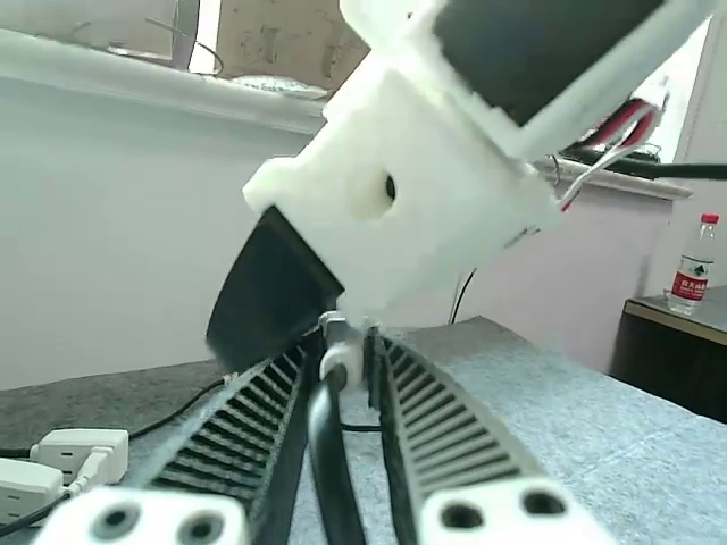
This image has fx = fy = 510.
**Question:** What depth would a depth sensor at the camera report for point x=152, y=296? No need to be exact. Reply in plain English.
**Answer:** About 0.46 m.

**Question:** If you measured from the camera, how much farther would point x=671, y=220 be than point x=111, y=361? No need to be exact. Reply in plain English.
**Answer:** That's about 0.66 m.

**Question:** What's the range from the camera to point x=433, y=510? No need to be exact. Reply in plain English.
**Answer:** 0.07 m.

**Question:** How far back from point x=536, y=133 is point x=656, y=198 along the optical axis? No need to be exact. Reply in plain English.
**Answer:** Estimated 0.95 m.

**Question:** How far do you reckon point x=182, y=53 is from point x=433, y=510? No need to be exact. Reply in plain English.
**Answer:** Somewhere around 0.47 m.

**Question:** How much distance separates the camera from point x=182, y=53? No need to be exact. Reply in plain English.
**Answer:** About 0.45 m.

